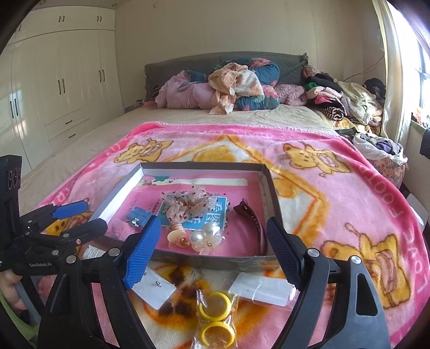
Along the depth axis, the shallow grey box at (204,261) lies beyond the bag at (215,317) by 5.0 cm.
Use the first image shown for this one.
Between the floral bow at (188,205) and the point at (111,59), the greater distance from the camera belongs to the point at (111,59).
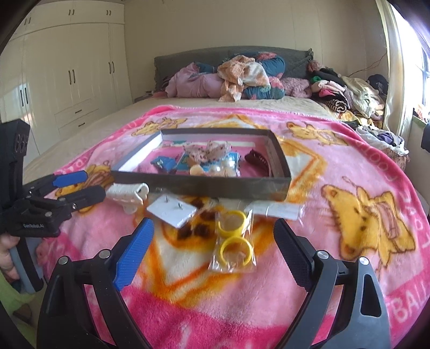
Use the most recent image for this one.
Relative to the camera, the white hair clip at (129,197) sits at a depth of 21.4 cm.
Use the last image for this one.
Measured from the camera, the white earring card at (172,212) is 20.9 cm away.
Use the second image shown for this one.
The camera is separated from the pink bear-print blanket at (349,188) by 23.2 cm.
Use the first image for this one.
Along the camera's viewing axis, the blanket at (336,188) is 30.7 cm out.
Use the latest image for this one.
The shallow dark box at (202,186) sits 23.9 cm from the camera.
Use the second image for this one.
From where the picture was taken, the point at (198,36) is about 174.2 cm away.
